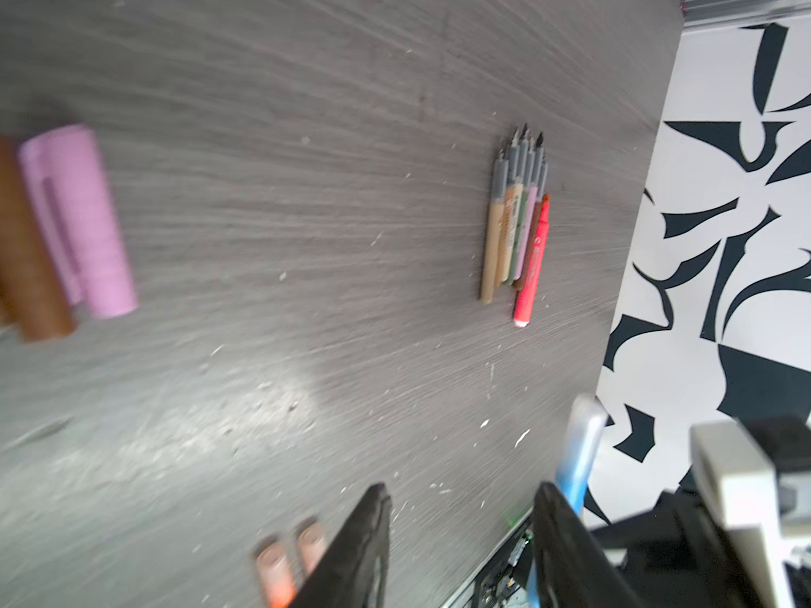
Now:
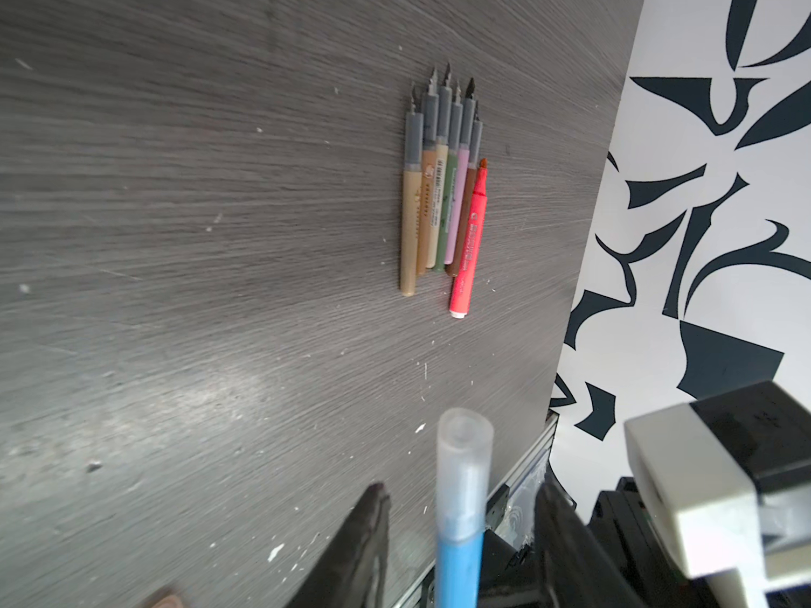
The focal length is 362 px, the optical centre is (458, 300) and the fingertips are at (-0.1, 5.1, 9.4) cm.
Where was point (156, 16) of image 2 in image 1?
[366, 105]
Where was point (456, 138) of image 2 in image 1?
[529, 178]
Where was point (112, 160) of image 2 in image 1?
[333, 196]
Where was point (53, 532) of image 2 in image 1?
[266, 450]
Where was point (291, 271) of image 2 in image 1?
[413, 276]
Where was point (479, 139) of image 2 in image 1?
[545, 178]
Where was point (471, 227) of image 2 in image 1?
[535, 249]
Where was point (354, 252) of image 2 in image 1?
[452, 265]
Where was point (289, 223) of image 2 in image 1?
[416, 241]
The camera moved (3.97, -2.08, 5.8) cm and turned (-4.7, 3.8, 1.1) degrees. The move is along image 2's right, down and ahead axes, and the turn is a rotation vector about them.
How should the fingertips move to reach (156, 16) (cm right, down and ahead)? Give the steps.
Same point in image 1: (366, 105)
Lens distortion: small
Without the rotation = (366, 105) rotated by (4.7, -3.8, -1.1) degrees = (330, 62)
Parallax in x = 330 - 156 = 174 px
Pixels from centre = 330 - 458 = -128 px
Depth = (focal length × move right - pixels from centre × move ahead) / parallax = (362 × 3.97 - (-128) × 5.8) / 174 = (1437.14 - (-742.4)) / 174 = 2179.54 / 174 = 12.5 cm
Right of the camera ≈ -10.5 cm
Down from the camera ≈ -9.2 cm
From the fingertips = (right, down, depth) - fingertips = (-10.5, -9.2, 12.5) - (-0.1, 5.1, 9.4) = (-10.4, -14.3, 3.1) cm
Between the fingers? no
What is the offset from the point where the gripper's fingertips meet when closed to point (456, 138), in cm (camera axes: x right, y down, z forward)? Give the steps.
Same point in image 1: (529, 178)
Lens distortion: small
Without the rotation = (529, 178) rotated by (4.7, -3.8, -1.1) degrees = (504, 144)
Parallax in x = 504 - 456 = 48 px
Pixels from centre = 504 - 458 = 46 px
Depth = (focal length × move right - pixels from centre × move ahead) / parallax = (362 × 3.97 - 46 × 5.8) / 48 = (1437.14 - 266.8) / 48 = 1170.34 / 48 = 24.4 cm
Right of the camera ≈ -0.2 cm
Down from the camera ≈ -10.2 cm
From the fingertips = (right, down, depth) - fingertips = (-0.2, -10.2, 24.4) - (-0.1, 5.1, 9.4) = (-0.1, -15.3, 15.0) cm
Between the fingers? no
